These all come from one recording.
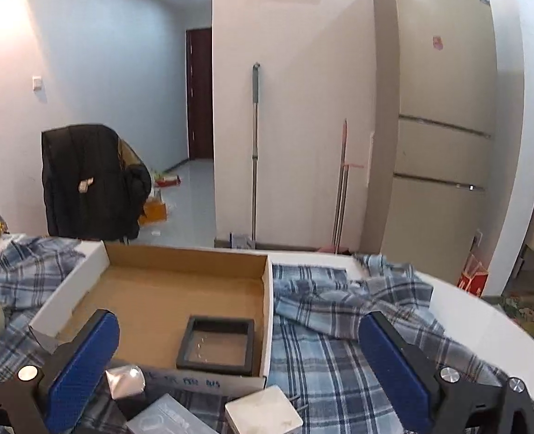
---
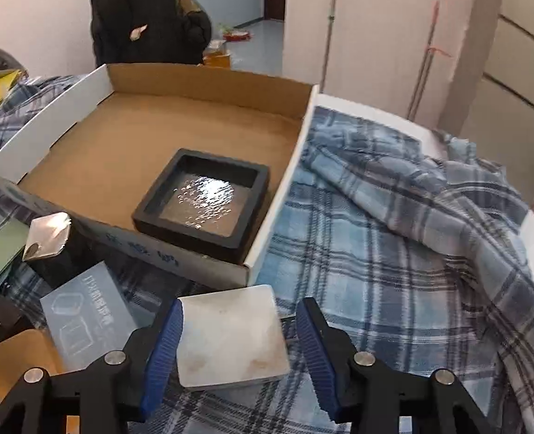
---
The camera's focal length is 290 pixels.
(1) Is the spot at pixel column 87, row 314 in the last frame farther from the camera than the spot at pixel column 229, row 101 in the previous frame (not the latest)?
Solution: No.
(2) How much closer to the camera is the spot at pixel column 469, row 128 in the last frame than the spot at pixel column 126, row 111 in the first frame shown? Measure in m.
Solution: 1.72
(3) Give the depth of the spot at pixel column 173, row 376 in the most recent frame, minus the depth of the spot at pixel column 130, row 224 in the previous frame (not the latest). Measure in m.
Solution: -1.38
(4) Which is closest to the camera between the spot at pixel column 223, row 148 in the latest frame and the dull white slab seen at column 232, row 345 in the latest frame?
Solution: dull white slab seen at column 232, row 345 in the latest frame
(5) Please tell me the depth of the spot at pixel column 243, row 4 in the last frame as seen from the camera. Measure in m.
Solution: 2.95
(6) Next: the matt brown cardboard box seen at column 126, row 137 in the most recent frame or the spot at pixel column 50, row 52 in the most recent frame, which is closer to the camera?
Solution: matt brown cardboard box seen at column 126, row 137 in the most recent frame
